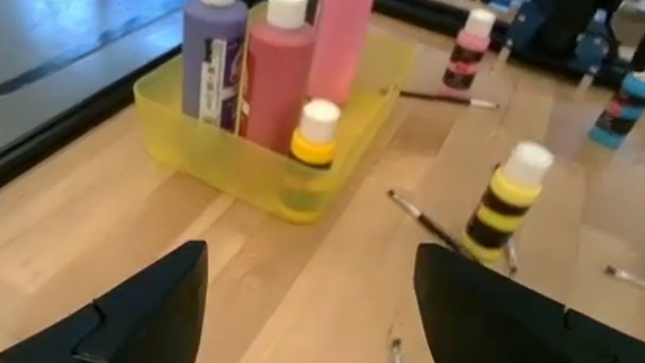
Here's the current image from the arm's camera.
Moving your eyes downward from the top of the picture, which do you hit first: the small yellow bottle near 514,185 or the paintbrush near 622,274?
The small yellow bottle.
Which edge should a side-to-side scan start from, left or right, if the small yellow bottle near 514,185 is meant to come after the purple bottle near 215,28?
Left.
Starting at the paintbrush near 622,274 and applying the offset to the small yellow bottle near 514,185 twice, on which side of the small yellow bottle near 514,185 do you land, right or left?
Left.
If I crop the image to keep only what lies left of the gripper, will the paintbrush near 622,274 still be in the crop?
No.
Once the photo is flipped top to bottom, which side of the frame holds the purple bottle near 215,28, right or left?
Left.
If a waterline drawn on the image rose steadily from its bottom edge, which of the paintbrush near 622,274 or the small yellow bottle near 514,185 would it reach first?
The paintbrush.
